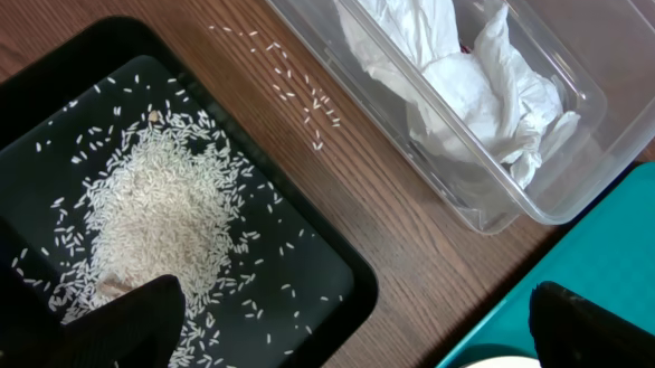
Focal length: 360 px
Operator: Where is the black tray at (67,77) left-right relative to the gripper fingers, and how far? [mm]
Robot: Left by 216 mm
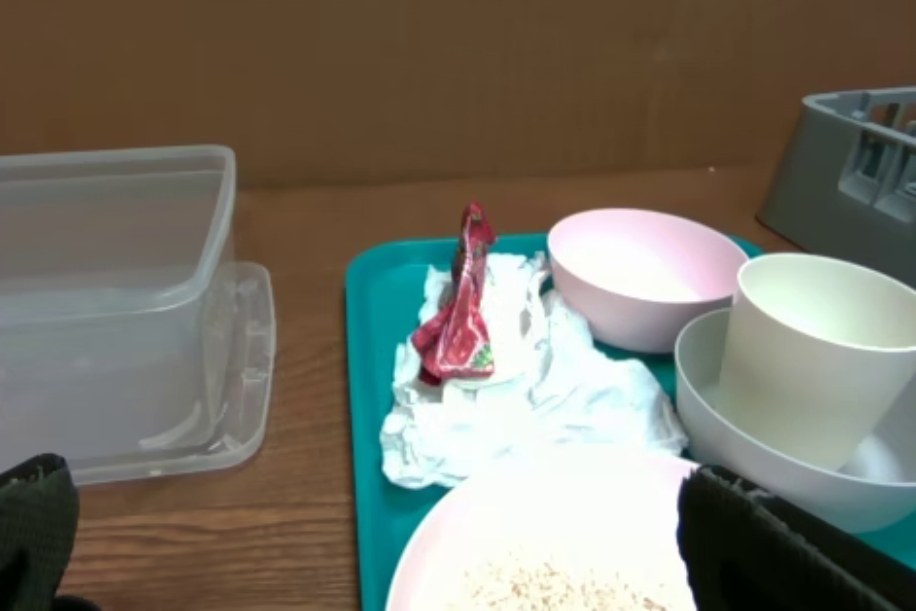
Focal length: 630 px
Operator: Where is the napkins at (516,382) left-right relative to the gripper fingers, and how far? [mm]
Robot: Right by 71 mm
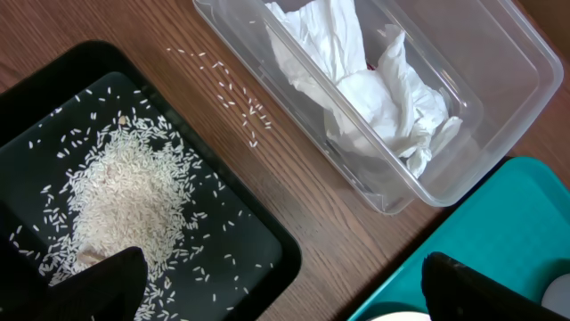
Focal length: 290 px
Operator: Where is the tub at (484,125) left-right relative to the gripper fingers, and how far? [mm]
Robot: Right by 229 mm
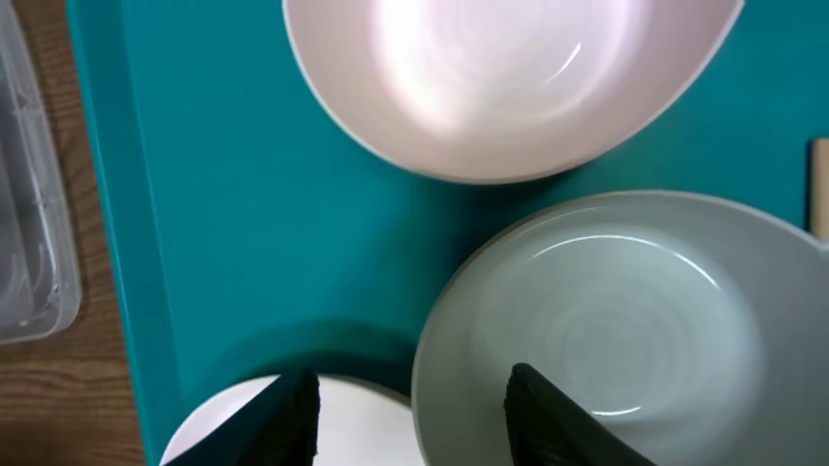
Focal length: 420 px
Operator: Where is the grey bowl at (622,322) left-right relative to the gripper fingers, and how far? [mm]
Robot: Right by 74 mm
